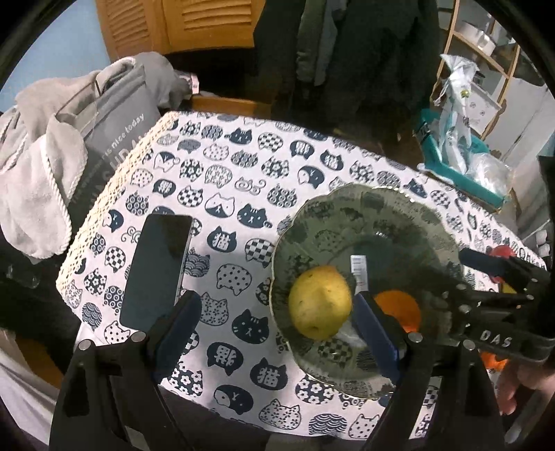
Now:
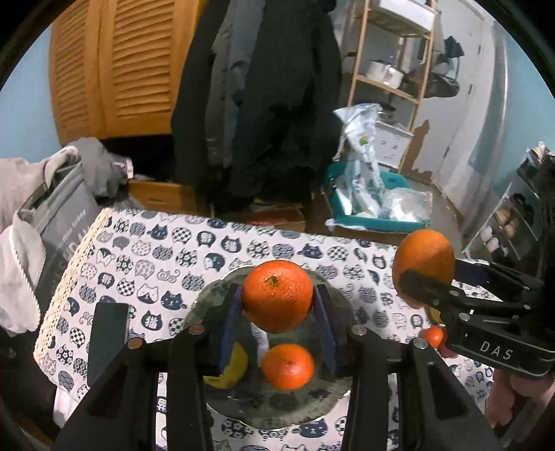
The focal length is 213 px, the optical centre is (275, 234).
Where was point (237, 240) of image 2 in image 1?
[338, 157]
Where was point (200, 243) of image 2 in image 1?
[294, 153]
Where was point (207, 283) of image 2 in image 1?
[302, 201]
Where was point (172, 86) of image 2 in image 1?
[255, 0]
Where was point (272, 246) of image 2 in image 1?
[377, 172]
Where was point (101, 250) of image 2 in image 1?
[161, 154]
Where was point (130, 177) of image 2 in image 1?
[195, 93]
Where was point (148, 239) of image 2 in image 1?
[226, 143]
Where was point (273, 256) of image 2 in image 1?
[378, 183]
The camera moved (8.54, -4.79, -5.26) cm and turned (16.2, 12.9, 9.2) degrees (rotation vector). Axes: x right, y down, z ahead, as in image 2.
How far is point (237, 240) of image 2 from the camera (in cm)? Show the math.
In image 1: (338, 157)
Lens distortion: too large to triangulate
Depth: about 40.1 cm
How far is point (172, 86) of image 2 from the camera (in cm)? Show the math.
In image 1: (255, 0)
Lens distortion: too large to triangulate
Depth: about 46.3 cm
